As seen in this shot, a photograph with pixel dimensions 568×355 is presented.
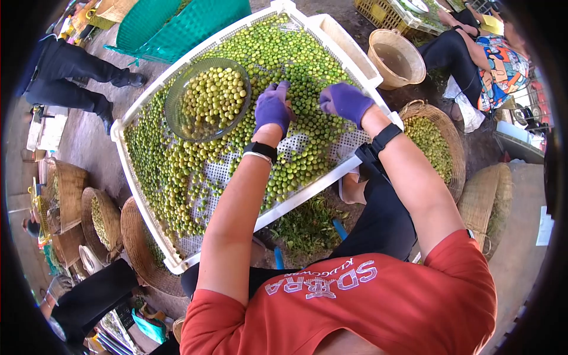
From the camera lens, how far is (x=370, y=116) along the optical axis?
11.46 inches

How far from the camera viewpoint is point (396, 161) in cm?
27.2

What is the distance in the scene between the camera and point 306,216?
0.75 meters

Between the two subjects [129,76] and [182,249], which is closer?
[182,249]

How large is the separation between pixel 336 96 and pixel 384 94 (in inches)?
25.34

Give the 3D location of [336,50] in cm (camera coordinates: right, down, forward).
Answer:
(15.7, -35.9, 42.3)

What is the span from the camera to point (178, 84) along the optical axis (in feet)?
1.40

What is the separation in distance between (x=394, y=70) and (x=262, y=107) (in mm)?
742

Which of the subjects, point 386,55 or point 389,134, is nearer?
point 389,134

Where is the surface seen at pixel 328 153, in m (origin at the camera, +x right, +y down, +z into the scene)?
(0.120, -0.053, 0.456)

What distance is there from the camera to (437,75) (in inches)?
27.45

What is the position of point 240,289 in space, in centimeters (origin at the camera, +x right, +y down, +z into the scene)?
(-6.5, 18.1, 23.7)

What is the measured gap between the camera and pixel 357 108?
0.30 meters

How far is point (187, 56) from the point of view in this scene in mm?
445

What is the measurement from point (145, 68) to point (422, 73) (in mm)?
1623

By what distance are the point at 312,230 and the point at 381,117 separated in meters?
0.58

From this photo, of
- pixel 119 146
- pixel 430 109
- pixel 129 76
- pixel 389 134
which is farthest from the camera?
pixel 129 76

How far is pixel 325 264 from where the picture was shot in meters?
0.30

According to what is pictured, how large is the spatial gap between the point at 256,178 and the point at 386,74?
72.8 centimetres

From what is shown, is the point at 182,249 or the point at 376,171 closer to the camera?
the point at 376,171

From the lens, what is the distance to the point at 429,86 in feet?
2.41

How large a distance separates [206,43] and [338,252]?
77.3 centimetres

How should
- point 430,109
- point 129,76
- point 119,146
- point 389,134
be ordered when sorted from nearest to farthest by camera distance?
point 389,134
point 119,146
point 430,109
point 129,76
